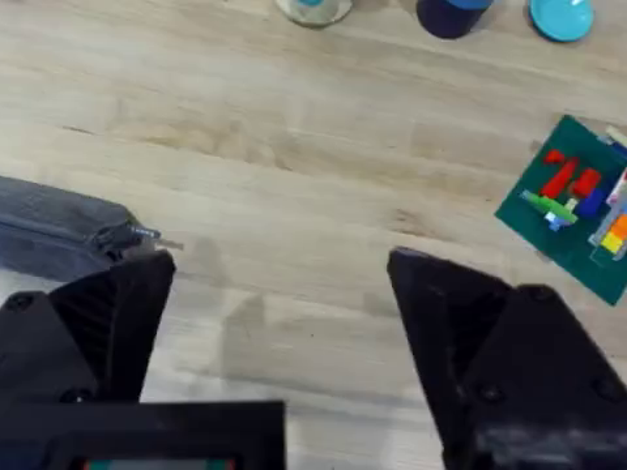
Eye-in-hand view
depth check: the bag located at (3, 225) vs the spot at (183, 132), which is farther Between the spot at (183, 132) and the bag located at (3, 225), the one that lies farther from the camera is the spot at (183, 132).
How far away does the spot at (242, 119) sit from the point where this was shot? The spot at (242, 119) sits 524 mm from the camera.
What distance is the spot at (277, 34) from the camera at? The z-distance from the camera to the spot at (277, 34) is 553 mm.
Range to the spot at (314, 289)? The spot at (314, 289) sits 499 mm from the camera.
